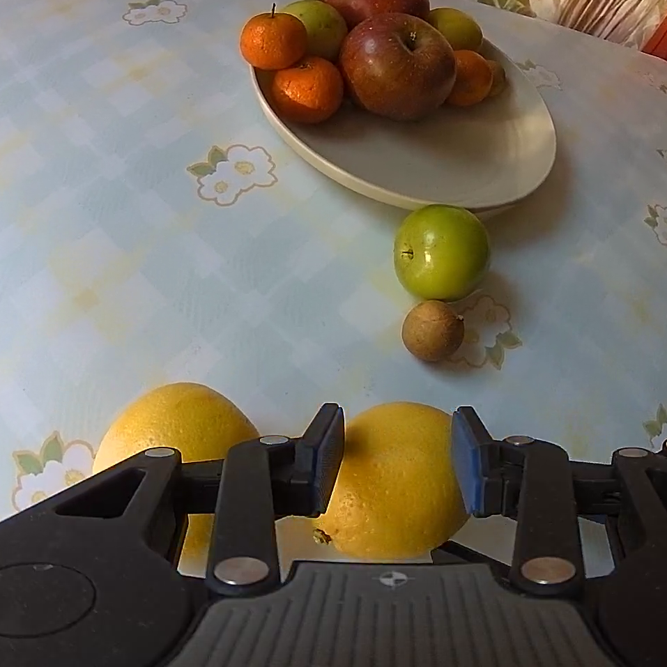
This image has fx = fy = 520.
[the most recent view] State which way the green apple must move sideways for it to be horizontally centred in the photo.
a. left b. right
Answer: a
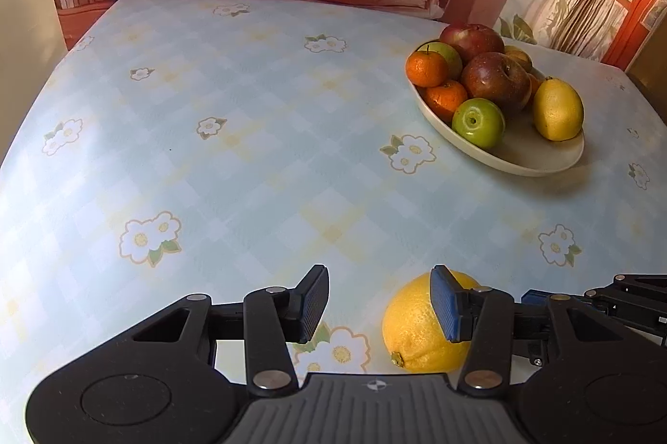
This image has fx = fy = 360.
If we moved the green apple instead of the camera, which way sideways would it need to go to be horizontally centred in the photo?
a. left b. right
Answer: a
